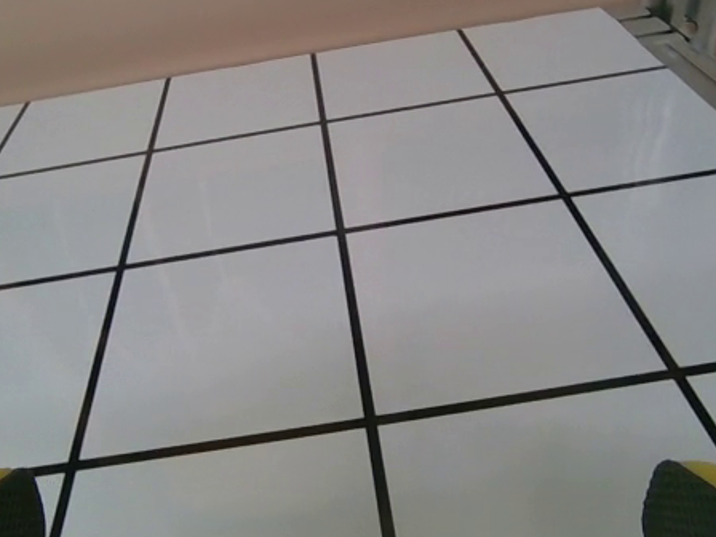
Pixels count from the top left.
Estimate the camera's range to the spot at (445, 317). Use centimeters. 23.7 centimeters
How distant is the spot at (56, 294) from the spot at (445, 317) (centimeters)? 16.8 centimeters
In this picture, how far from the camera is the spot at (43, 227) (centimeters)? 31.0 centimeters
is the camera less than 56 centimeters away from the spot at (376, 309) Yes
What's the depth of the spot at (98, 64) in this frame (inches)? 17.4 inches
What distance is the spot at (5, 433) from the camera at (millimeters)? 218 millimeters
